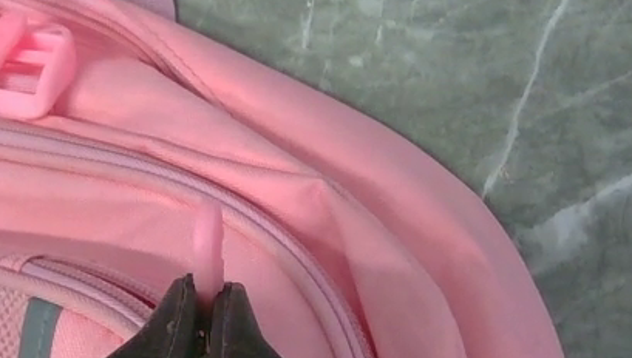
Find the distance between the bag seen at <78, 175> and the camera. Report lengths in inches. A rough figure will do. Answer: Approx. 8 inches
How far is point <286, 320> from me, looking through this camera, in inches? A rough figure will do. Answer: Approx. 7 inches
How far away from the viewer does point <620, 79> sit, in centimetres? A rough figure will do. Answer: Approx. 22 centimetres
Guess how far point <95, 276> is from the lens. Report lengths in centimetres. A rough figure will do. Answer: Approx. 18 centimetres
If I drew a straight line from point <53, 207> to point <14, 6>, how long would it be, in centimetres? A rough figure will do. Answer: Approx. 7 centimetres
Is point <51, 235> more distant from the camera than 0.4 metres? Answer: No
